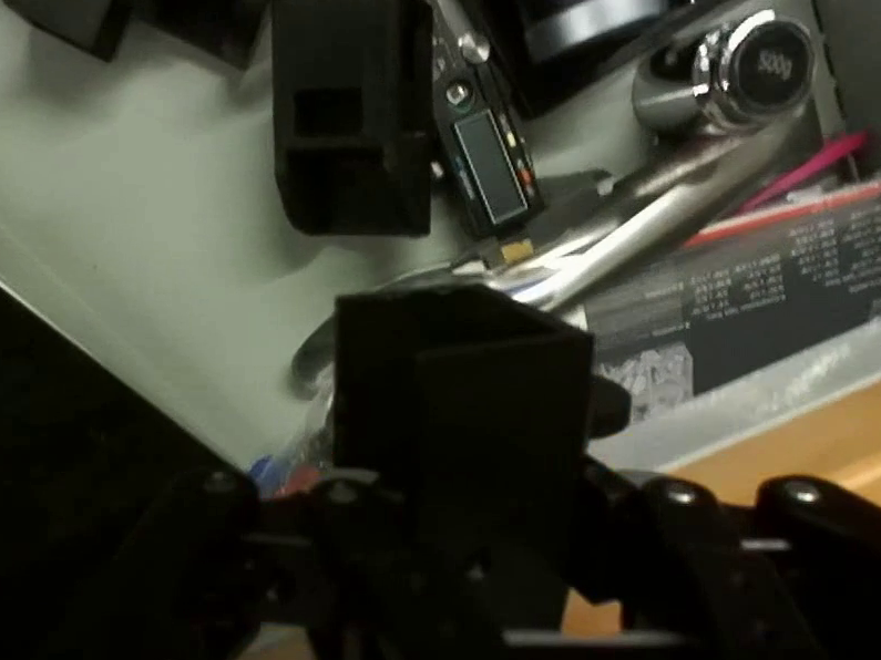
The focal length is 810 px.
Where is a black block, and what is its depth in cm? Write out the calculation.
Position in the image: (354, 113)
Endpoints: (275, 110), (432, 107)
Span in the image = sqrt((432 - 275)^2 + (110 - 107)^2) = 157 px
Actual span ≈ 5.4 cm
Depth = focal length * actual span / span in the image = 810 * 5.4 / 157 = 27.9 cm
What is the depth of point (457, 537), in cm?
13.8
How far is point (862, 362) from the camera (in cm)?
24.8
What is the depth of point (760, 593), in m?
0.092
